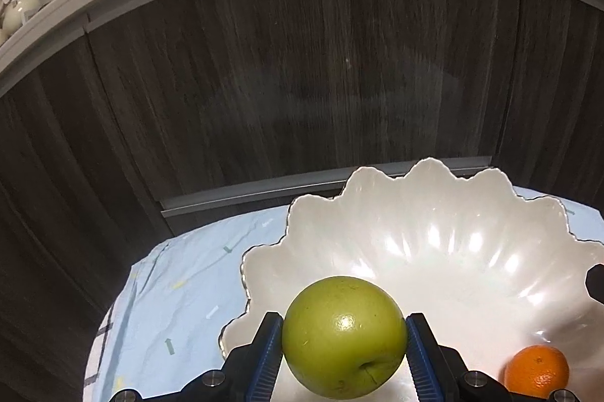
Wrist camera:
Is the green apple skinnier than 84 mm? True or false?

True

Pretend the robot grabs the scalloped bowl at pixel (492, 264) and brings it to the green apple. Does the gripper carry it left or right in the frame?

Left

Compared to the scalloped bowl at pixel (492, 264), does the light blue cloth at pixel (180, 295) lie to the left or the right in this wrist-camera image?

Left

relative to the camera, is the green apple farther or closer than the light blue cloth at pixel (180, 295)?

Closer

